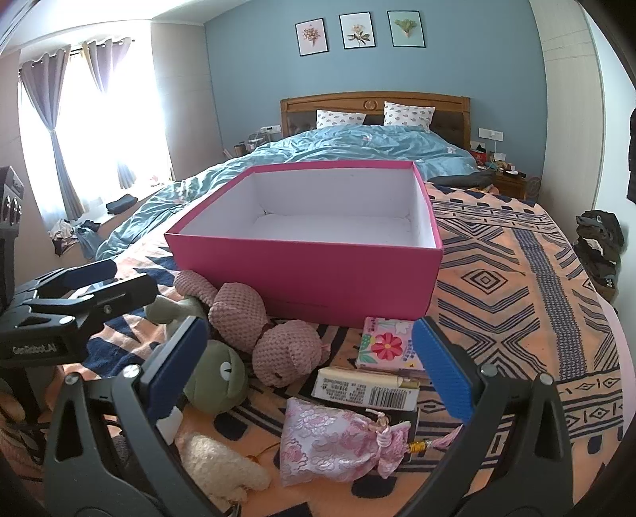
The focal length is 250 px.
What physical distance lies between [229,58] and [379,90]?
1693 mm

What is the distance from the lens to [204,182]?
1227 millimetres

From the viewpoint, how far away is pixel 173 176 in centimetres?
217.1

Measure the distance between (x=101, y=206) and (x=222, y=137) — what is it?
1.63 metres

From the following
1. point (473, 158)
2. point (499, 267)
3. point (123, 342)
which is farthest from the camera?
point (473, 158)

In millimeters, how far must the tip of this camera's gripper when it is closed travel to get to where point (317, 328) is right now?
132

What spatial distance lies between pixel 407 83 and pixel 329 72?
70.9 cm

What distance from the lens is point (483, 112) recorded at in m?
1.42

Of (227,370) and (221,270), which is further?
(221,270)

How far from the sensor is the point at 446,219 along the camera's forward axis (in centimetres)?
38.8

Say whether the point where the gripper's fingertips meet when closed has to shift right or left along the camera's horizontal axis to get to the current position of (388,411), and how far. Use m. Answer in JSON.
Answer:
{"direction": "right", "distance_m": 0.054}

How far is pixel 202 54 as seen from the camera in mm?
1974

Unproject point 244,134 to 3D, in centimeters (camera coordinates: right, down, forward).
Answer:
(-72.1, -130.1, 249.6)

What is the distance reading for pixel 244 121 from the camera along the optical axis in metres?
2.41

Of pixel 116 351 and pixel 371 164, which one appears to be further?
pixel 371 164

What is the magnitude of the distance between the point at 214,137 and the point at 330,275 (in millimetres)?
2902

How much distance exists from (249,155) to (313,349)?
157.4 cm

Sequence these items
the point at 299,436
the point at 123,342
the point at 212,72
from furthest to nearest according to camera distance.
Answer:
the point at 212,72 > the point at 123,342 > the point at 299,436

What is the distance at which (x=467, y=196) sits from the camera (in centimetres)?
46.8

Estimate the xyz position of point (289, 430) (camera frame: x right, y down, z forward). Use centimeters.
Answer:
(-1.3, 13.0, 14.1)

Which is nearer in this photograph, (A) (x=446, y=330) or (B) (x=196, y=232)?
(A) (x=446, y=330)

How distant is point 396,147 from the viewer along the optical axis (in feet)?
4.63

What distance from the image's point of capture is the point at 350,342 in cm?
23.1

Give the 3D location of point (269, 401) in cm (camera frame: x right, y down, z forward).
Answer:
(-3.4, 13.5, 18.6)

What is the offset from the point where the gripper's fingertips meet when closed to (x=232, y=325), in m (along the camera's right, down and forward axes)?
(-0.062, 0.025, 0.055)

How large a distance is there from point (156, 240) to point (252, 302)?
400 millimetres

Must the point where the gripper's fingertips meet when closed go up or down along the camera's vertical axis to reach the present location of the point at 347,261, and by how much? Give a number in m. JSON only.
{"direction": "up", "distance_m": 0.027}
